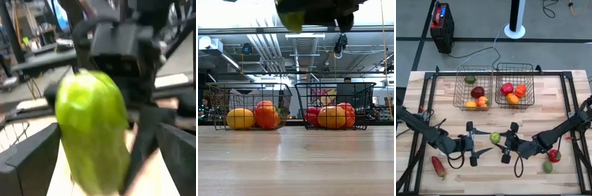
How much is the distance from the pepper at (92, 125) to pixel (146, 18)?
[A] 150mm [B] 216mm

[A]

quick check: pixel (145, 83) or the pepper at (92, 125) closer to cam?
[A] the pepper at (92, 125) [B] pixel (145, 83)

[A]

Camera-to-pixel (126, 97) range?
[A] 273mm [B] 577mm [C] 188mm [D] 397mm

[C]

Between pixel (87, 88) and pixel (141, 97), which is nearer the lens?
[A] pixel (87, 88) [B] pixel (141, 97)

[A]

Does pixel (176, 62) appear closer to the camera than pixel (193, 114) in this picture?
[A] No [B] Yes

[A]

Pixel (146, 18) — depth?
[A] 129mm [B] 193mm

[B]

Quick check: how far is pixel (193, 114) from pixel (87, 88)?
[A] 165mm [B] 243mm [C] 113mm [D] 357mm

[C]

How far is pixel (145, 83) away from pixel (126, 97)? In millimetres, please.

24mm

